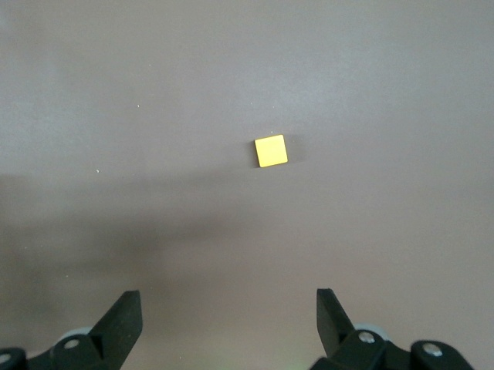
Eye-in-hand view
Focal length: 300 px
what sideways move puts the gripper in line with the block near column 271, row 150? Answer: Right 54 mm
Tell me how much farther the gripper must advance to line up with the block near column 271, row 150. Answer: About 383 mm
